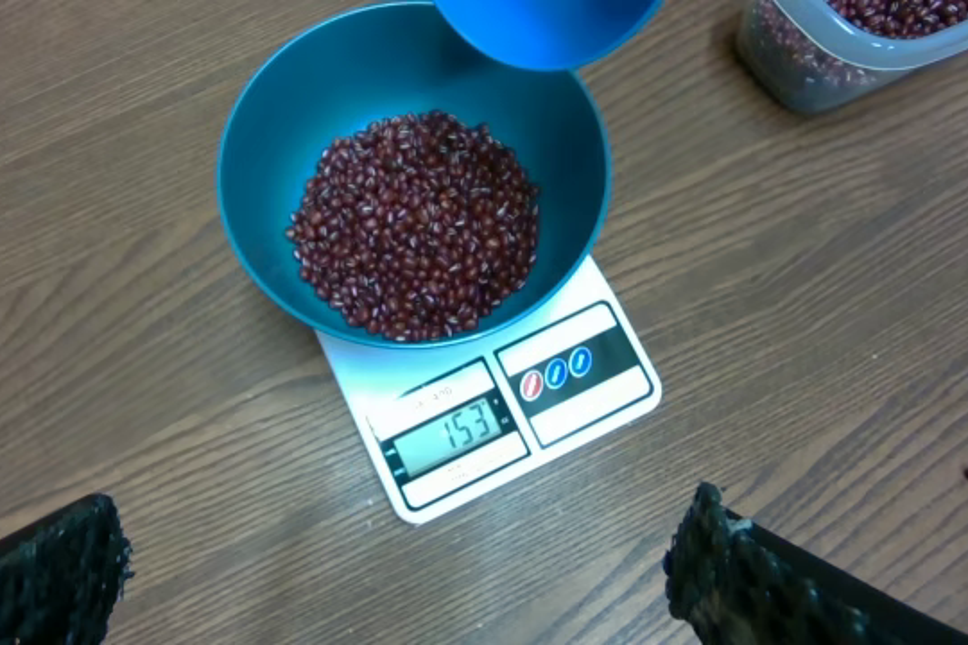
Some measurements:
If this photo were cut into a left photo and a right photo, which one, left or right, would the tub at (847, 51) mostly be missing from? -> left
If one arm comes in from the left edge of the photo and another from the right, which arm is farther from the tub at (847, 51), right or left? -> left
